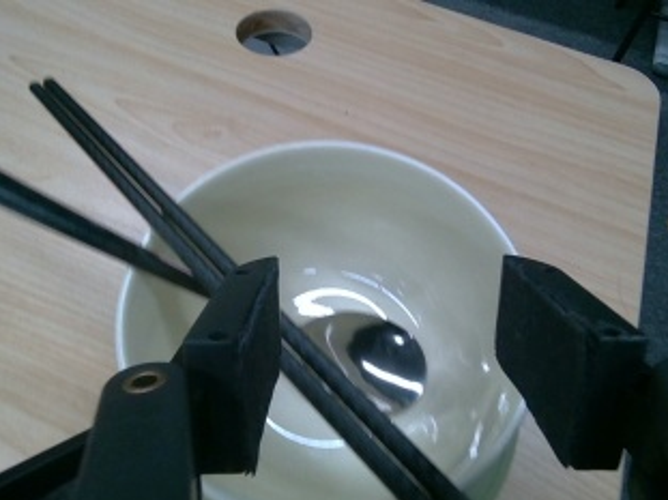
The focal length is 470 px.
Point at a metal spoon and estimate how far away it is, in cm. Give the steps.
Position in the image: (376, 350)
Edges: (338, 314), (420, 396)
Apparent size = √((420 − 338)² + (396 − 314)²) = 116 px
Real size ≈ 4.2 cm
Depth = focal length × real size / apparent size = 470 × 4.2 / 116 = 17.0 cm
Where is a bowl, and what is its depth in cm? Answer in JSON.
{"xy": [389, 245], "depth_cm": 18.6}
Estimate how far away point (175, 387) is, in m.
0.063
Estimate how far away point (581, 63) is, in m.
0.317
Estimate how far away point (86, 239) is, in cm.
12.7
